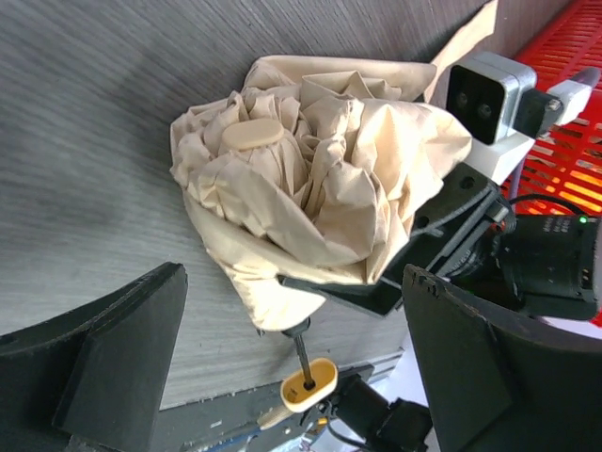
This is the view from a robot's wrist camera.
Which is more close to camera, the spot at (x=87, y=374) or the spot at (x=143, y=314)? -> Looks like the spot at (x=87, y=374).
Which is more close to camera, the spot at (x=490, y=140) or the spot at (x=297, y=33)? -> Looks like the spot at (x=297, y=33).
Which is more close to camera, the spot at (x=315, y=73) or the spot at (x=21, y=326)? -> Looks like the spot at (x=21, y=326).
the depth at the spot at (x=245, y=284)? -> Close to 0.174 m.
Estimate the real-world distance between the spot at (x=315, y=73) and the spot at (x=297, y=33). -> My estimate is 0.021 m.
Any idea how far the spot at (x=490, y=140) is from the spot at (x=245, y=284)? -> The distance is about 0.168 m.
What distance separates the spot at (x=21, y=326) from the spot at (x=87, y=374)? -> Estimated: 0.091 m.
